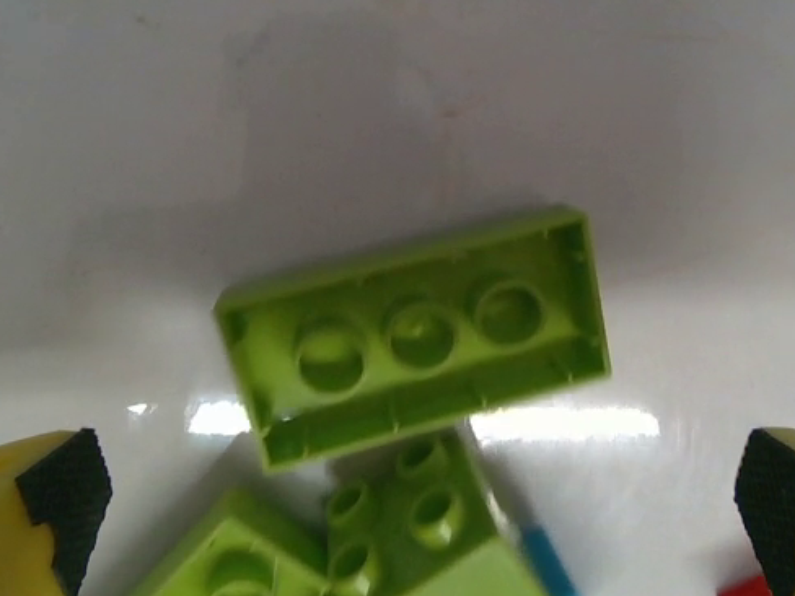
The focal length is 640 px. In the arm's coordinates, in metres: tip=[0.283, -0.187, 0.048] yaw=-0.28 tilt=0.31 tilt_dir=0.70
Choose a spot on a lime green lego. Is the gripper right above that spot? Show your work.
Lime green lego: pixel (414, 331)
Where the gripper would land: (396, 399)
Error right in the picture ≈ 0.005 m
Error up in the picture ≈ 0.011 m
Picture right, in the arm's axes = (cos(yaw), sin(yaw)) = (cos(-0.28), sin(-0.28)) = (0.961, -0.276)
Picture up, in the arm's axes = (-sin(yaw), cos(yaw)) = (0.276, 0.961)
Move = error right × picture right + error up × picture up = 0.005 × (0.961, -0.276) + 0.011 × (0.276, 0.961) = (0.008, 0.009) m
New position = tip + move = (0.283, -0.187) + (0.008, 0.009) = (0.291, -0.178) m
Distance to move = √(0.008² + 0.009²) = 0.012 m
Lined up (within 0.02 m)? 0.012 < 0.02, so yes
